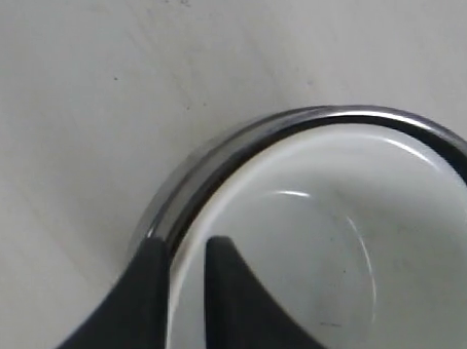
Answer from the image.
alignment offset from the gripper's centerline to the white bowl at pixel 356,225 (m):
right 0.07; down 0.04
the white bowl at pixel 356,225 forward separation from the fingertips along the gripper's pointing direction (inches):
3
